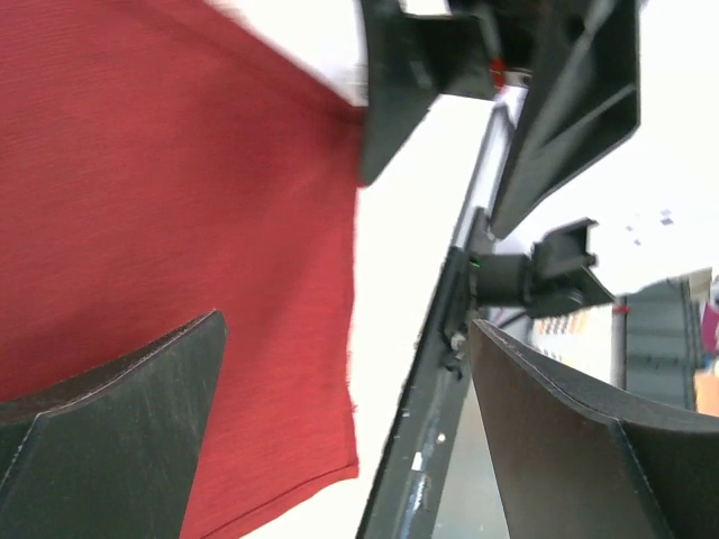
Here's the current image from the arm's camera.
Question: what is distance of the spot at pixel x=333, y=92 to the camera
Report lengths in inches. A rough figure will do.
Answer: The camera is 11 inches from the spot at pixel x=333, y=92.

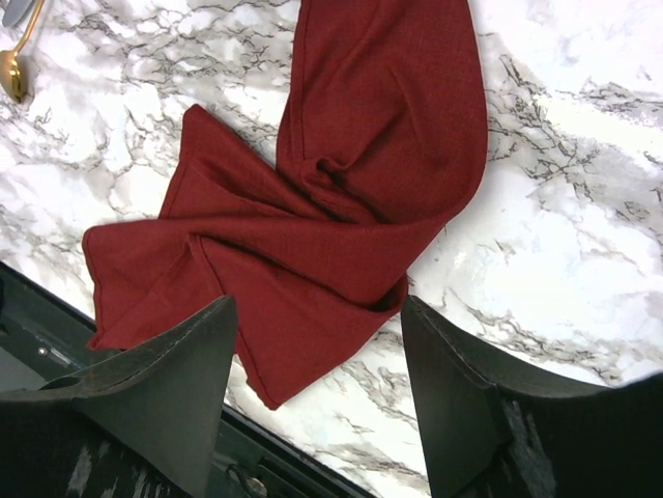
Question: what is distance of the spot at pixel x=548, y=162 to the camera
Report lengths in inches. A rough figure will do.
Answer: The camera is 9 inches from the spot at pixel x=548, y=162.

